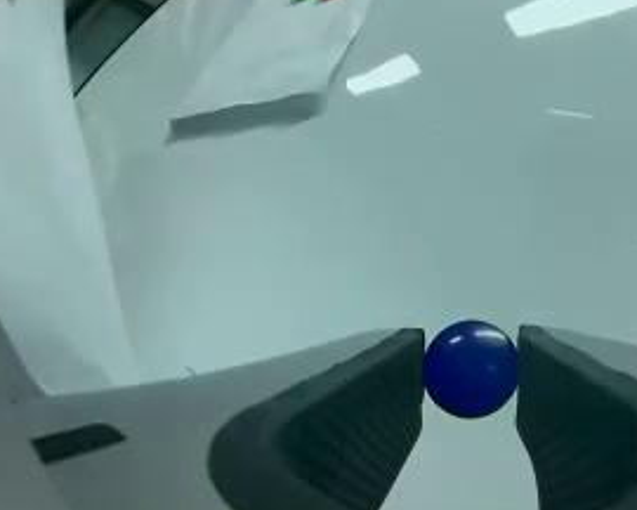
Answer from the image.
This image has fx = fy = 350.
1. How far apart are the ball at column 470, row 367 and the point at column 595, row 312 in real space, point to point (inches)? Digits only.
2.8
2. distance from the point at column 175, row 324 to the point at column 289, row 27 (inches)? Digits only.
11.9
3. I need to know: is the ball at column 470, row 367 over 2 inches from the camera? Reply YES or NO.
YES.
4. Could you figure out which of the point at column 289, row 27 and the point at column 595, row 312 is farther away?
point at column 289, row 27
